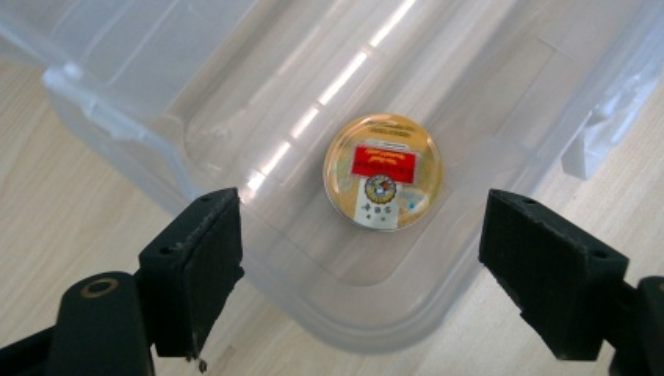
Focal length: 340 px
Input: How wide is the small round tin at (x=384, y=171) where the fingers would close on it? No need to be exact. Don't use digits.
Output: seven centimetres
